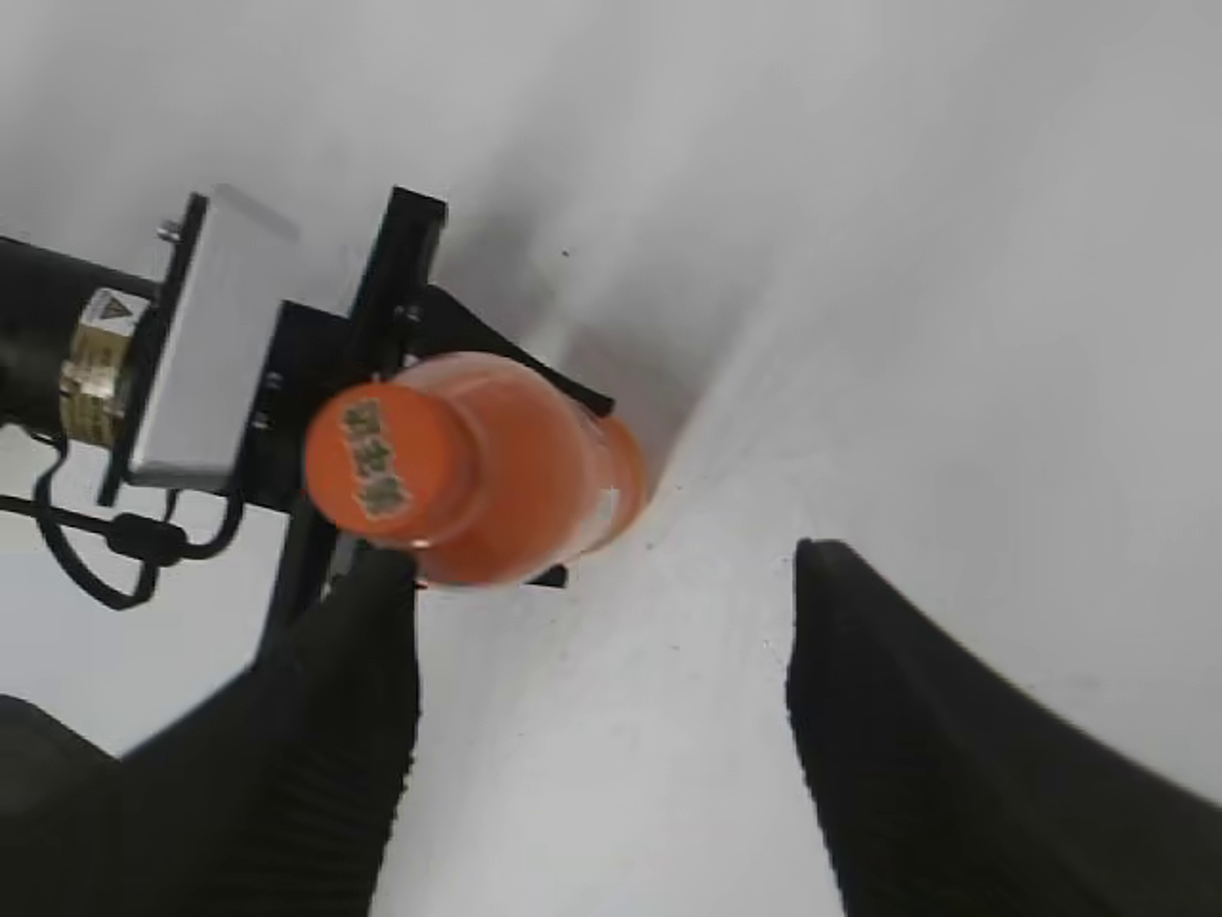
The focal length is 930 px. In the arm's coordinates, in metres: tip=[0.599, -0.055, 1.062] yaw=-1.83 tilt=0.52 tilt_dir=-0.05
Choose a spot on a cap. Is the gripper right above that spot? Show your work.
Cap: pixel (386, 457)
Going straight down, the gripper lands at: (672, 532)
Offset right in the image ≈ -0.046 m
Offset up in the image ≈ 0.023 m
Image right, in the arm's axes = (cos(yaw), sin(yaw)) = (cos(-1.83), sin(-1.83)) = (-0.256, -0.967)
Image up, in the arm's axes = (-sin(yaw), cos(yaw)) = (0.967, -0.256)
Move = offset right × image right + offset up × image up = -0.046 × (-0.256, -0.967) + 0.023 × (0.967, -0.256) = (0.034, 0.039) m
Goal = tip + move = (0.599, -0.055) + (0.034, 0.039) = (0.633, -0.016) m
Distance to move = √(0.034² + 0.039²) = 0.052 m
Lined up (within 0.02 m)? 0.052 ≥ 0.02, so no
